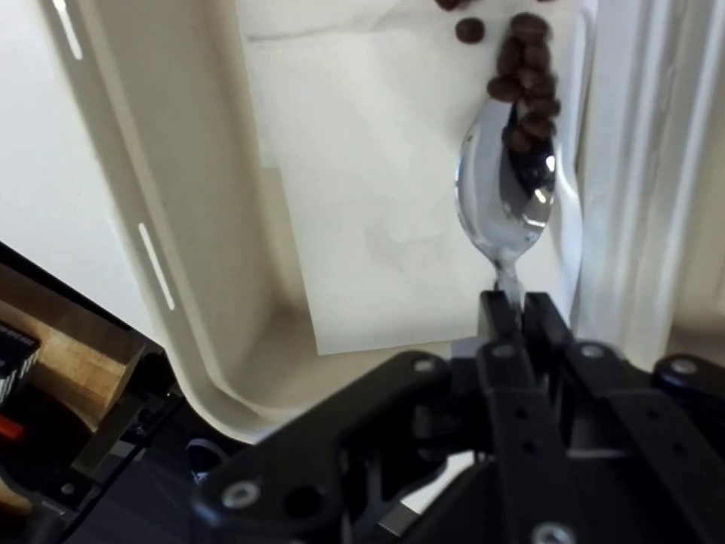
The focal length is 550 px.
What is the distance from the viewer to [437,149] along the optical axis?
0.193m

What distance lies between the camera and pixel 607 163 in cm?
17.8

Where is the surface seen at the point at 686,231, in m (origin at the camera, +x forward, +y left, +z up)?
(0.152, -0.093, 0.012)

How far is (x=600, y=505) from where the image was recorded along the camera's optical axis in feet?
0.265

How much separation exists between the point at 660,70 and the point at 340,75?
99 millimetres

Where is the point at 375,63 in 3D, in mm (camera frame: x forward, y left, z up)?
(183, -5, 69)

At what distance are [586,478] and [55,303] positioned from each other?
0.434 metres

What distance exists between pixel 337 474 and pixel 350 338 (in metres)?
0.157

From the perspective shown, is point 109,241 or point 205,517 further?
point 109,241

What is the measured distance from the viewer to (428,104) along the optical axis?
0.185 meters

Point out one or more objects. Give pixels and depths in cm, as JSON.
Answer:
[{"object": "spoon", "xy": [502, 193], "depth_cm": 17.2}]

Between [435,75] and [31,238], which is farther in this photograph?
[31,238]

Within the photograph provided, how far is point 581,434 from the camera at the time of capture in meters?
0.116

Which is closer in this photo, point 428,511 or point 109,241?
point 428,511

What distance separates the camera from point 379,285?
231 mm

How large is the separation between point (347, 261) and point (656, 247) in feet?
0.380

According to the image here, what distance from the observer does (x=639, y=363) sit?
182mm

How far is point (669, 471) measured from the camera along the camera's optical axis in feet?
0.258
